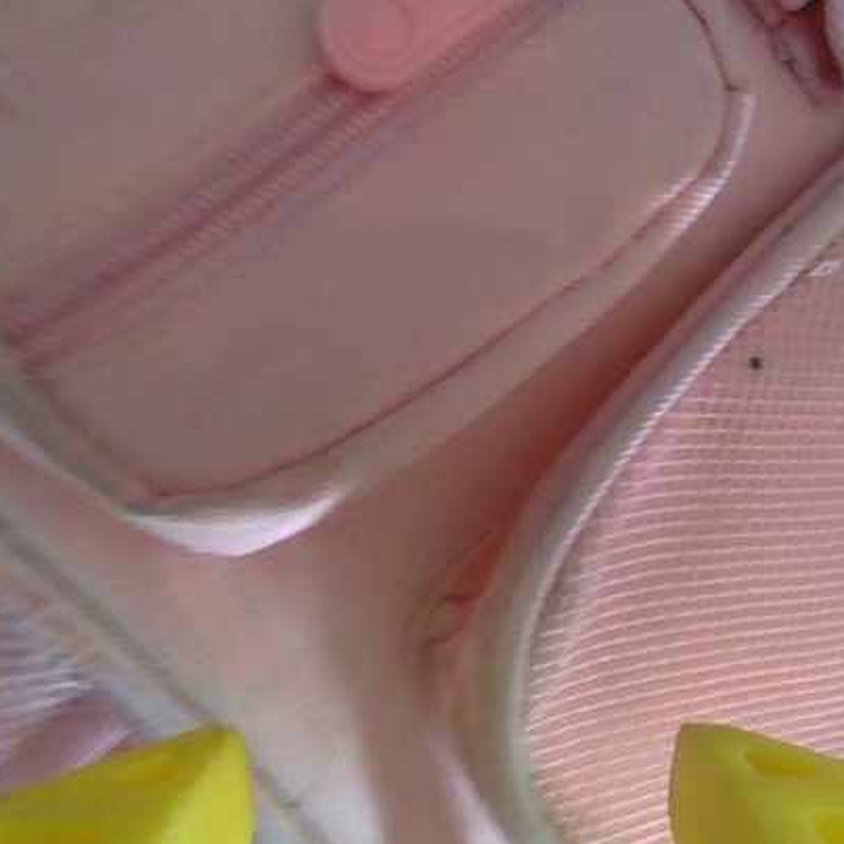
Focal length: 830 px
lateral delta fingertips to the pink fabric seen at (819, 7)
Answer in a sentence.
The off-center distance of the pink fabric seen at (819, 7) from the gripper centerline is 56 mm to the right.
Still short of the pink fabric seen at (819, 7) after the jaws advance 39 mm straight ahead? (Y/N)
Y.
